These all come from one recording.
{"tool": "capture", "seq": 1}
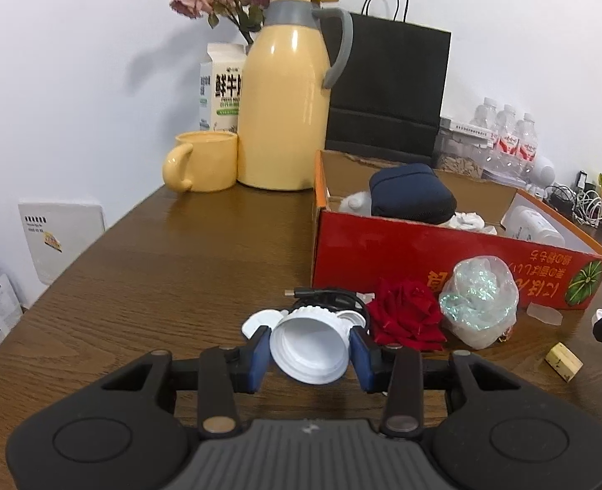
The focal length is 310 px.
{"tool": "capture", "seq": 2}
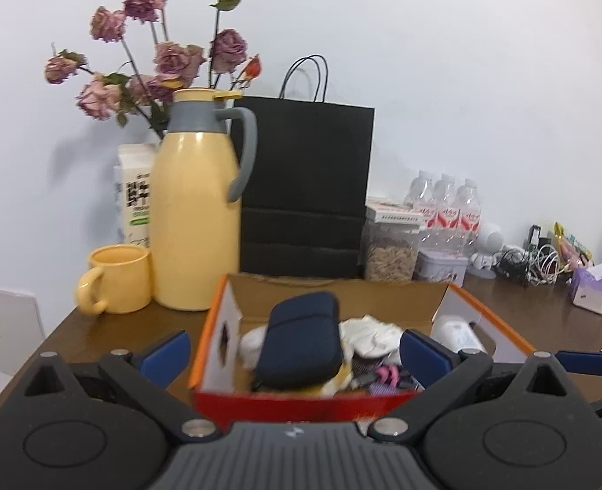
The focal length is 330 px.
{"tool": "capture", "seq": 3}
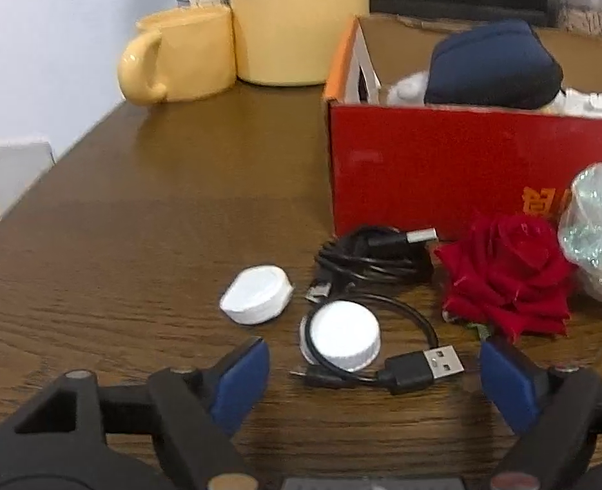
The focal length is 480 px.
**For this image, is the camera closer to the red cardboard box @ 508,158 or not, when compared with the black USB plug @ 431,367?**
No

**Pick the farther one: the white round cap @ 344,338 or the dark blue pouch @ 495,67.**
The dark blue pouch

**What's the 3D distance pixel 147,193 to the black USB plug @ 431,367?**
About 0.211 metres

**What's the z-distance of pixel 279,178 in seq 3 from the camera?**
About 0.295 metres

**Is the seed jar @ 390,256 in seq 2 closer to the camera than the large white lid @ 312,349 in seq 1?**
No

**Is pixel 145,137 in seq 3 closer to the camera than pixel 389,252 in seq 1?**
No

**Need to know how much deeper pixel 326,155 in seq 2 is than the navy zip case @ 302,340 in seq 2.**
About 0.303 metres

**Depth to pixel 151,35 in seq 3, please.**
About 0.386 metres

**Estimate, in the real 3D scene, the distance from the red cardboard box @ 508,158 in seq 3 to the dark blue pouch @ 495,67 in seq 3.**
About 0.048 metres

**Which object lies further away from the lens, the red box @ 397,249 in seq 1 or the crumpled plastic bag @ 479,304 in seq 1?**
The red box

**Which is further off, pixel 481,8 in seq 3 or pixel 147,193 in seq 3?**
Pixel 481,8 in seq 3

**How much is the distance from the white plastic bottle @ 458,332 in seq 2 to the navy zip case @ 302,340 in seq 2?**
About 0.178 metres

